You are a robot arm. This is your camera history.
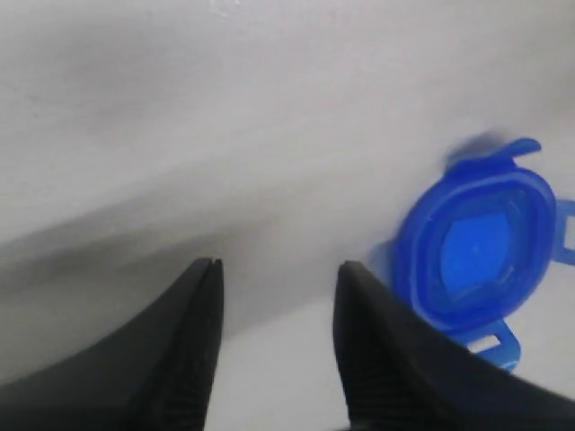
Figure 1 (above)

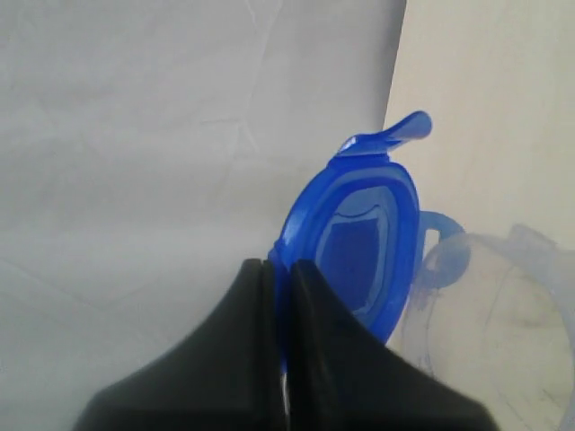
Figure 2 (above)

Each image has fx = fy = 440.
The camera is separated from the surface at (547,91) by 33.6 cm.
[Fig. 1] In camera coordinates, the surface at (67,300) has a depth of 15.7 cm.
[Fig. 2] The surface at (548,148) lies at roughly 33.1 cm from the camera.
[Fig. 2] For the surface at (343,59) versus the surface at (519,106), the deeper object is the surface at (343,59).
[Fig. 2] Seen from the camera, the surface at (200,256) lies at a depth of 53.5 cm.
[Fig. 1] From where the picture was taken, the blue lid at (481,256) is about 21.7 cm away.
